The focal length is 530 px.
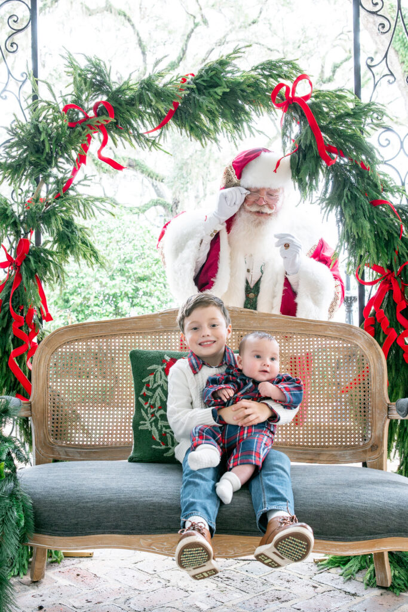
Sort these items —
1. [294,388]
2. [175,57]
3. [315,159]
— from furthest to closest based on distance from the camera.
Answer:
1. [175,57]
2. [315,159]
3. [294,388]

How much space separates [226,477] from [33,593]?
1.02 m

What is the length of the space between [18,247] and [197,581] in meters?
1.57

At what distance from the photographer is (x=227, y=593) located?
2025 mm

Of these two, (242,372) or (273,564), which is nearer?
(273,564)

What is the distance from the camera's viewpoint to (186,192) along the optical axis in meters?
7.44

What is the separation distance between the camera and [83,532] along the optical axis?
5.07 feet

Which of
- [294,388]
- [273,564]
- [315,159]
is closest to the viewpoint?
[273,564]

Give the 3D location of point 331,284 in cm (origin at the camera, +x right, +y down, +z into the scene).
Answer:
(57, -9, 235)

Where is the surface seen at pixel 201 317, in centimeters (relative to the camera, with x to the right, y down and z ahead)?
(-1, 4, 188)

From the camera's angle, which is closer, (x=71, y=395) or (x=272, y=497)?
(x=272, y=497)

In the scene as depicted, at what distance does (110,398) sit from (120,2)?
6675mm

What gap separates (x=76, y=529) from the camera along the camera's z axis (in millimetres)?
1542

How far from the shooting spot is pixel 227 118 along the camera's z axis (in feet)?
7.58

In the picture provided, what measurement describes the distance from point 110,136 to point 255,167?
683 mm

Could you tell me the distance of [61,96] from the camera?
2.18 metres

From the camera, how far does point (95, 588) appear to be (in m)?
2.06

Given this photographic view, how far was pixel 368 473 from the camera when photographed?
1796 mm

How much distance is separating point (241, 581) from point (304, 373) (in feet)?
2.88

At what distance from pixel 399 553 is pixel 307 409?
2.27 ft

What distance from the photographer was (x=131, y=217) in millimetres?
7461

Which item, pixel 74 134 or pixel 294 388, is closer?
pixel 294 388

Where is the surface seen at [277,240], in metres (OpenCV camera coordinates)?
(0.33, -0.29, 2.34)
